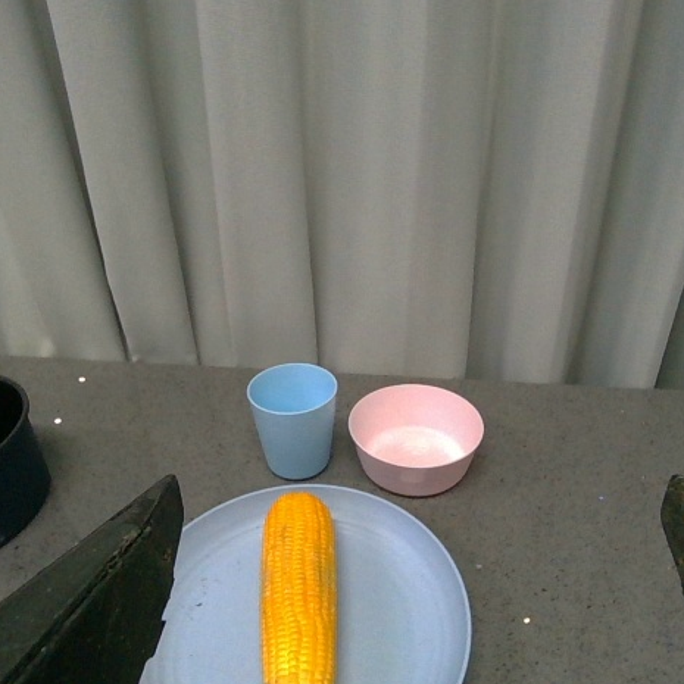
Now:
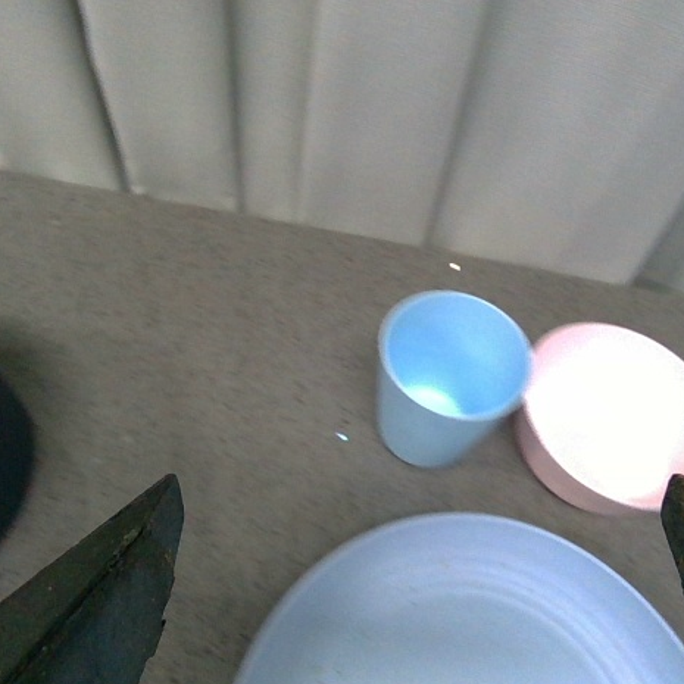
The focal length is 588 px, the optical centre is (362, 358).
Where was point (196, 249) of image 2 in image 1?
[167, 385]
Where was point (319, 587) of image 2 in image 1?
[205, 522]
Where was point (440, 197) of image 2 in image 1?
[319, 335]
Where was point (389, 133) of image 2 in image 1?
[271, 295]
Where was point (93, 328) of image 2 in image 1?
[95, 428]
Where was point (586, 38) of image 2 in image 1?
[362, 230]
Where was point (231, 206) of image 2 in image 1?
[192, 361]
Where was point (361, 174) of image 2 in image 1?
[263, 324]
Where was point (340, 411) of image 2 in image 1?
[245, 456]
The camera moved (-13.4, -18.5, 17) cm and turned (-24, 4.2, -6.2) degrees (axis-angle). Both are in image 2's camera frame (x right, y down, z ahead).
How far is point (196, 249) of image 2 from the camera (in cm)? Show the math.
Same point in image 1: (167, 385)
Lens distortion: small
Without the rotation = (167, 385) rotated by (24, -4.2, 6.2) degrees = (111, 98)
Disparity in y = 98 - 249 = -151 px
Pixels from centre = 98 - 358 = -260 px
Depth = (focal length × move down - pixels from centre × move ahead) / disparity = (588 × (-18.5) - (-260) × 17) / (-151) = (-10878 - (-4420)) / (-151) = -6458 / (-151) = 42.8 cm
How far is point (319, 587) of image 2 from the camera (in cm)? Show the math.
Same point in image 1: (205, 522)
Lens distortion: small
Without the rotation = (205, 522) rotated by (24, -4.2, 6.2) degrees = (158, 252)
Disparity in y = 252 - 587 = -335 px
Pixels from centre = 252 - 358 = -106 px
Depth = (focal length × move down - pixels from centre × move ahead) / disparity = (588 × (-18.5) - (-106) × 17) / (-335) = (-10878 - (-1802)) / (-335) = -9076 / (-335) = 27.1 cm
